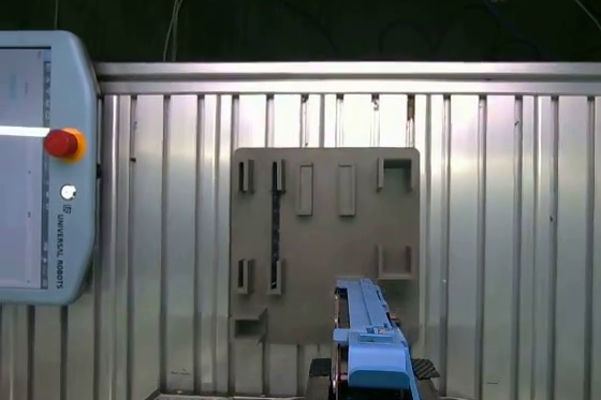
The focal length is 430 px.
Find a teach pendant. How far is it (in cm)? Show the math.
Location: (32, 166)
Edges: (50, 31), (50, 304)
Apparent size = 304 - 31 = 273 px
Physical size ≈ 29.3 cm
Depth = focal length * physical size / apparent size = 430 * 29.3 / 273 = 46.2 cm
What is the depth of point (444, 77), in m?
0.483
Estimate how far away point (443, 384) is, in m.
0.473
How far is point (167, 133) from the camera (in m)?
0.492
